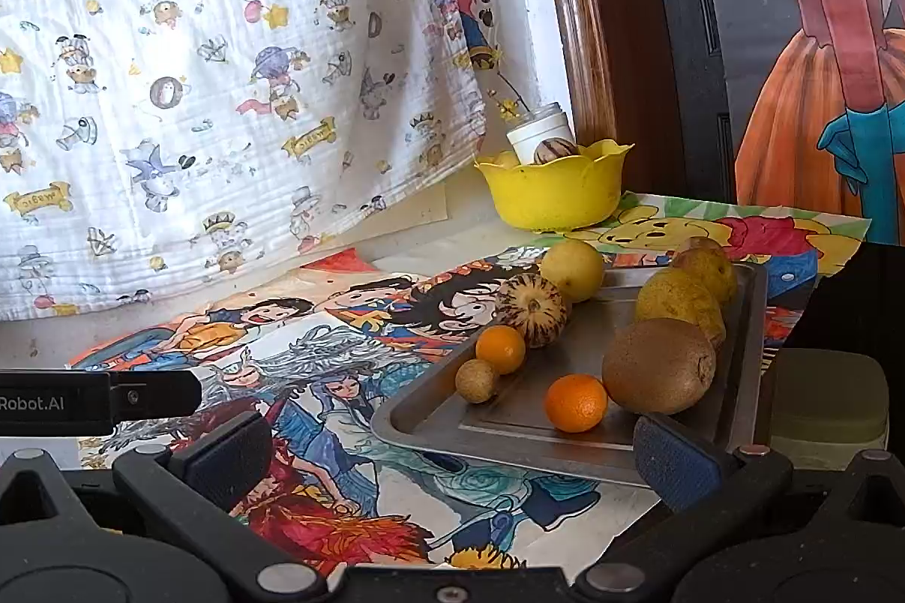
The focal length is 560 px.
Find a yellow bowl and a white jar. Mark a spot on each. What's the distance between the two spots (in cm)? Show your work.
Yellow bowl: at (568, 193), depth ≈ 66.6 cm
White jar: at (548, 121), depth ≈ 67.5 cm
Gap in the image plane ≈ 9.4 cm
Depth gap = 67.5 - 66.6 = 0.9 cm
Total distance = √(gap in the image plane² + depth gap²) = √(9.4² + 0.9²) = 9.4 cm
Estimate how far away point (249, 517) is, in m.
0.25
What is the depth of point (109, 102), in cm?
46.3
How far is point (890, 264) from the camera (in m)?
0.70
